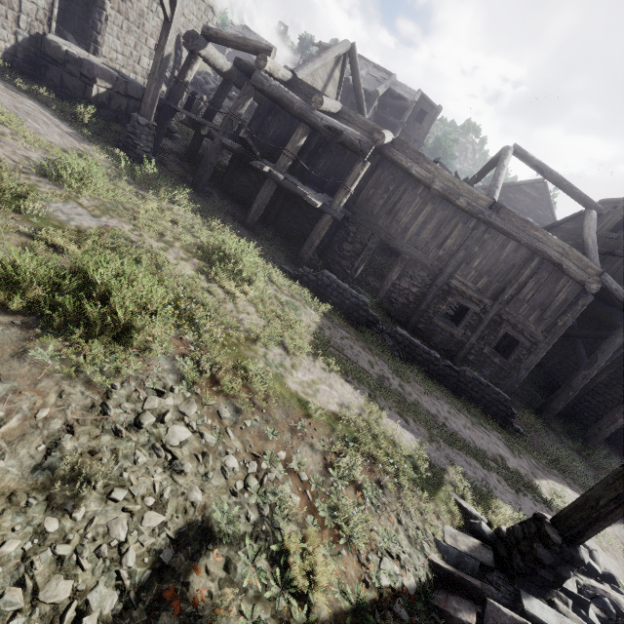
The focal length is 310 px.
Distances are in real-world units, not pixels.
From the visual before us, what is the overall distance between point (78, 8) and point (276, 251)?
608 inches

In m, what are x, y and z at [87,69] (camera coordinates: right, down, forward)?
(-7.42, -8.00, 10.30)

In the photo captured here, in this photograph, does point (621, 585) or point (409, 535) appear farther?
point (621, 585)

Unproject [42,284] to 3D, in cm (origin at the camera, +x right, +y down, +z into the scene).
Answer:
(-361, -37, 418)

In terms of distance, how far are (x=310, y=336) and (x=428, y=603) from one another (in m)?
4.68

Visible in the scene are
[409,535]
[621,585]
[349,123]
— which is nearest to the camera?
[409,535]

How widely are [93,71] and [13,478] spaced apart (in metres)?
13.0

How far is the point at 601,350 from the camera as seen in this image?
1218 centimetres

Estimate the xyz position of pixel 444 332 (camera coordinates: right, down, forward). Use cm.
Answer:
(558, 88, 1317)

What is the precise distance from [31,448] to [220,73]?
545 inches

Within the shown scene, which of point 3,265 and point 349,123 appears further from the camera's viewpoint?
point 349,123

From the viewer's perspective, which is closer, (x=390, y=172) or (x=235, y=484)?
(x=235, y=484)

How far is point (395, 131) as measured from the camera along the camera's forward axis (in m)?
25.5

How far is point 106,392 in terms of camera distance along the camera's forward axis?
363 cm

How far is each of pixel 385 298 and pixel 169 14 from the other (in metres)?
11.5

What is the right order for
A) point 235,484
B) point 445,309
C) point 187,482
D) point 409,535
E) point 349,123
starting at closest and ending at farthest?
point 187,482
point 235,484
point 409,535
point 349,123
point 445,309

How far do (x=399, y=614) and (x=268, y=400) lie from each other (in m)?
3.04

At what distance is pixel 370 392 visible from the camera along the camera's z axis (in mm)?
6934

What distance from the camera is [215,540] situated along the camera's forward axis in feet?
10.2

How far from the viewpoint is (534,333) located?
12.4m

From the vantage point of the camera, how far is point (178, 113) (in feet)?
34.7

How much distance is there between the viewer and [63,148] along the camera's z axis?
761 centimetres

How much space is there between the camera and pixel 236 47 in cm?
1020
